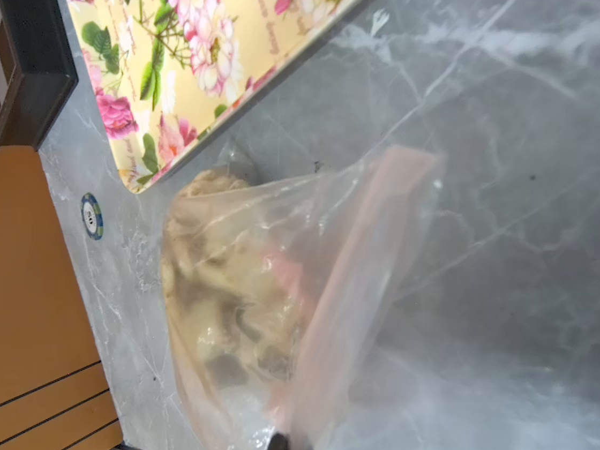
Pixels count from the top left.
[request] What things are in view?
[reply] A floral tray, a plastic bag with something inside, and a small round chip
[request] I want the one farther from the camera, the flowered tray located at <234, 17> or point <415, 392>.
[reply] flowered tray located at <234, 17>
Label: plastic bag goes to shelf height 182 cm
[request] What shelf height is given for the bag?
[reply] 182 cm
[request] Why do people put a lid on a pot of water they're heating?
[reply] The lid keeps heat in, so the water boils faster.
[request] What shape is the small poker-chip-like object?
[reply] Round and flat
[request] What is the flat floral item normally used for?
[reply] Carrying or serving things
